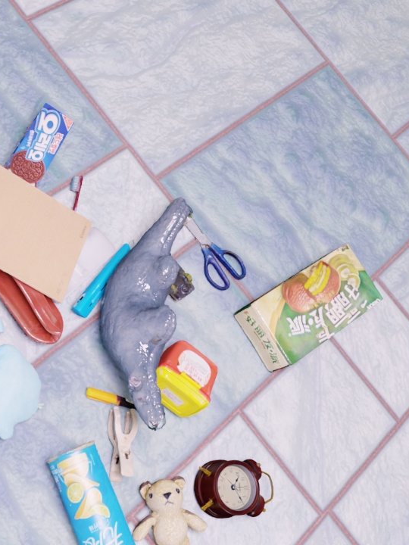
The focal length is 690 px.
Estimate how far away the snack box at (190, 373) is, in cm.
101.0
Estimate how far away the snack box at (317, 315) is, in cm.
113.5
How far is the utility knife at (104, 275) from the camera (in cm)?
104.9
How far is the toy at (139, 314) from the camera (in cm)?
98.9
